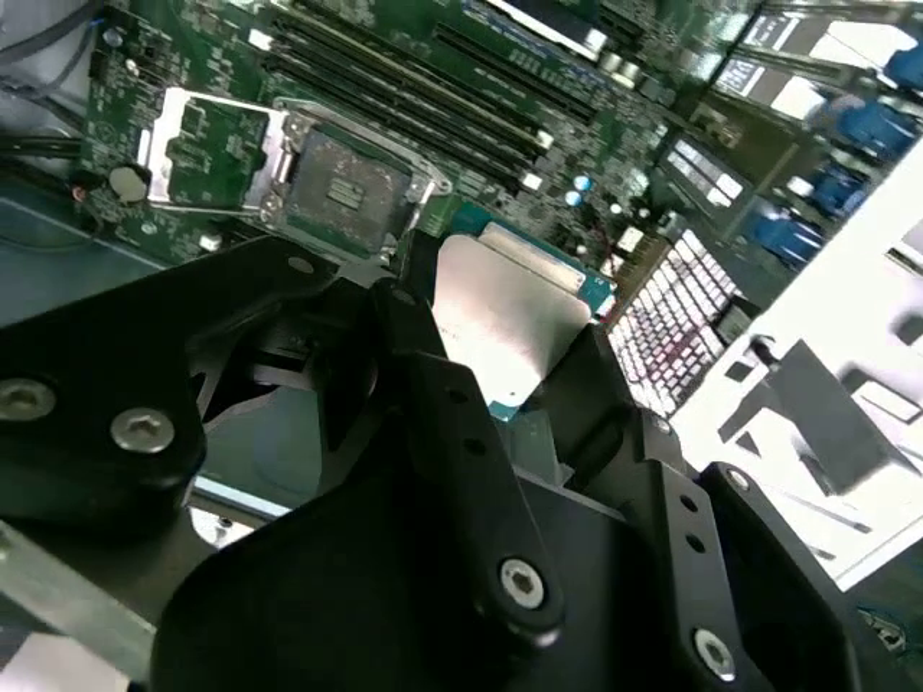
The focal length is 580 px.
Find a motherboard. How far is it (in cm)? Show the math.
Location: (338, 126)
Edge pixels: (85, 134), (665, 134)
Span in the image = 665 − 85 = 580 px
Actual span ≈ 31.4 cm
Depth = focal length × actual span ÷ span in the image = 580 × 31.4 ÷ 580 = 31.4 cm
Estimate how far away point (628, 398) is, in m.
0.127
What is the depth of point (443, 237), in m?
0.137
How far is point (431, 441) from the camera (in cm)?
7.5
